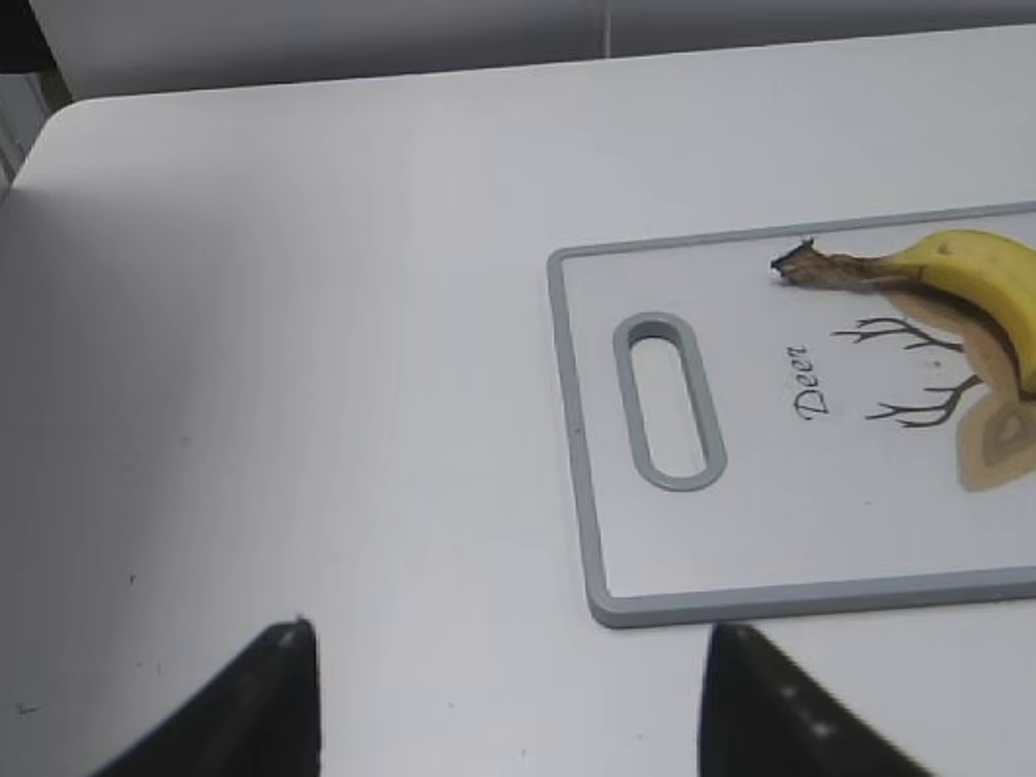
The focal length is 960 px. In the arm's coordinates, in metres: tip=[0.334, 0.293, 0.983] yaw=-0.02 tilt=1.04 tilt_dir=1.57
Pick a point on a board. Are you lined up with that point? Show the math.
Board: at (798, 569)
Spot straight below the gripper: below the picture
Error right in the picture ≈ 0.113 m
Error up in the picture ≈ 0.150 m
Picture right, in the arm's axes = (cos(yaw), sin(yaw)) = (cos(-0.02), sin(-0.02)) = (1.000, -0.020)
Picture up, in the arm's axes = (-sin(yaw), cos(yaw)) = (0.020, 1.000)
Move = error right * picture right + error up * picture up = 0.113 * (1.000, -0.020) + 0.150 * (0.020, 1.000) = (0.116, 0.148) m
Goal = tip + move = (0.334, 0.293) + (0.116, 0.148) = (0.450, 0.441) m
Length of the move = sqrt(0.116^2 + 0.148^2) = 0.188 m
Lined up (within 0.02 m)? 0.188 >= 0.02, so no
